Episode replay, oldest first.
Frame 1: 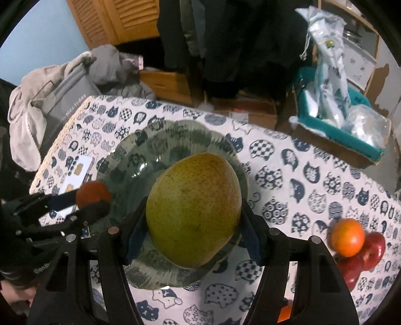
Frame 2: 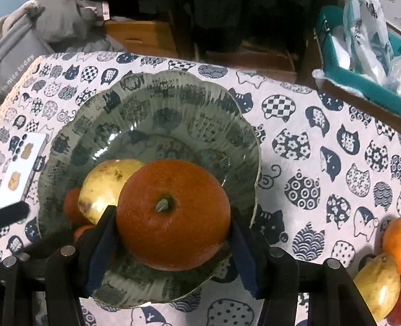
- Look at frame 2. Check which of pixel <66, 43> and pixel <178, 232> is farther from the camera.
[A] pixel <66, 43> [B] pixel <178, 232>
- A
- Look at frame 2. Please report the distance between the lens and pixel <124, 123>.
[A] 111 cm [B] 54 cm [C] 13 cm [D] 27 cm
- D
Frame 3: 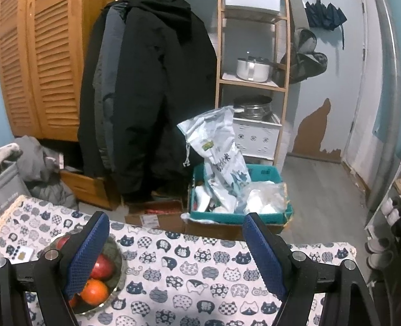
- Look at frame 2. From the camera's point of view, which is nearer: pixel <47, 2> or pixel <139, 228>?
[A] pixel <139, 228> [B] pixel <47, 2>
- A
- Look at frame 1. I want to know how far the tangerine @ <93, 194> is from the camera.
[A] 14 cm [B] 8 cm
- A
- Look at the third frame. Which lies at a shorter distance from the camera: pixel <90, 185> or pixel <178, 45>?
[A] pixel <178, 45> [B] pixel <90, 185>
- A
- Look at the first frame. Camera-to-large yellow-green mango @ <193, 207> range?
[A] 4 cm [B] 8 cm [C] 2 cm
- B
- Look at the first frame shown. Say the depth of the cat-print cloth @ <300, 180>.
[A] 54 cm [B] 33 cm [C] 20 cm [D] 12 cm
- C
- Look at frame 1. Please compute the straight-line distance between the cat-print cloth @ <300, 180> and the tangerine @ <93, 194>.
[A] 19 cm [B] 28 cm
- B
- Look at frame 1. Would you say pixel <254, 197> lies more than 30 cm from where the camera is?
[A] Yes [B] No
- B
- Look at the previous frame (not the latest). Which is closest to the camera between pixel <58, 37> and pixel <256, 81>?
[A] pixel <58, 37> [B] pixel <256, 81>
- B
